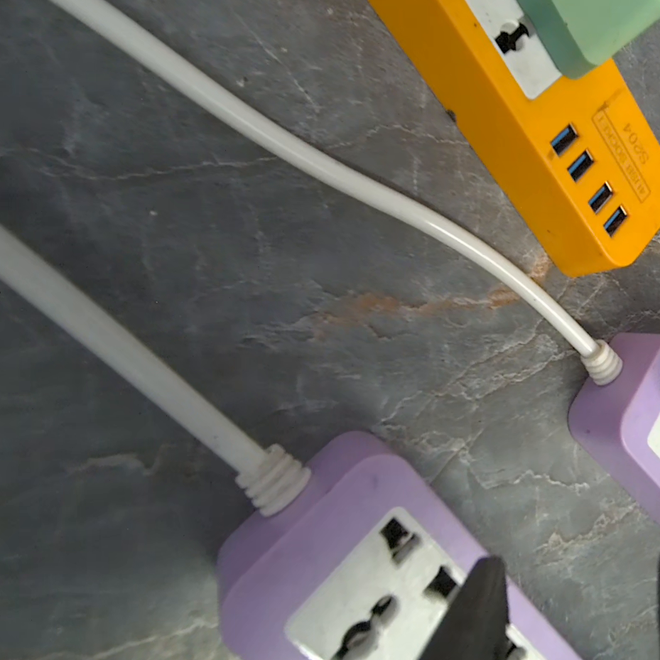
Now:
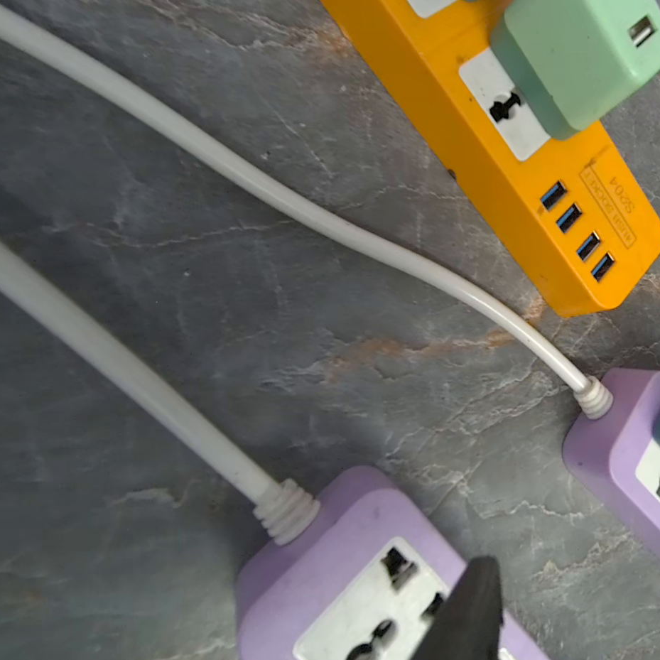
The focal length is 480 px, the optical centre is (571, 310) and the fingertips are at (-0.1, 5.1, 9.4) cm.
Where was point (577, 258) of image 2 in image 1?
[589, 209]
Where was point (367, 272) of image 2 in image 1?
[358, 220]
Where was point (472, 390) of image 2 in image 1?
[474, 352]
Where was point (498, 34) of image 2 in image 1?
out of view
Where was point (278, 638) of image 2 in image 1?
[267, 616]
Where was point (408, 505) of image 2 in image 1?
[409, 472]
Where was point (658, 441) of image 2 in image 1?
out of view
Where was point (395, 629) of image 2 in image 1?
[396, 606]
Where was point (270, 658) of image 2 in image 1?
[258, 639]
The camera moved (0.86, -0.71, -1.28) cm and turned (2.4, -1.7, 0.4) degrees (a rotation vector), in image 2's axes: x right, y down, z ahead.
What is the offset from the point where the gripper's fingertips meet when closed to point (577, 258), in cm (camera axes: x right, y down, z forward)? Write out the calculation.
Match in image 1: (589, 209)
Lens distortion: small, but non-square pixels can throw off triangulation
Depth by eye ≈ 17.6 cm
Right of the camera = (x − centre x) × depth / focal length = (577 − 571) × 17.6 / 480 = 0.2 cm
Down from the camera = (y − centre y) × depth / focal length = (258 − 310) × 17.6 / 480 = -1.9 cm
Offset = (right, down, depth) − fingertips = (0.2, -1.9, 17.6) − (-0.1, 5.1, 9.4) = (0.3, -7.0, 8.2) cm
If I closed now, would that point be between the fingertips? no
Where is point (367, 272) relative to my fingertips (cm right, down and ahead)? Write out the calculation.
Match in image 1: (358, 220)
Lens distortion: small, but non-square pixels can throw off triangulation
Depth by eye ≈ 16.3 cm
Right of the camera = (x − centre x) × depth / focal length = (367 − 571) × 16.3 / 480 = -6.9 cm
Down from the camera = (y − centre y) × depth / focal length = (272 − 310) × 16.3 / 480 = -1.3 cm
Offset = (right, down, depth) − fingertips = (-6.9, -1.3, 16.3) − (-0.1, 5.1, 9.4) = (-6.8, -6.4, 6.9) cm
If I closed now, would that point be between the fingertips? no
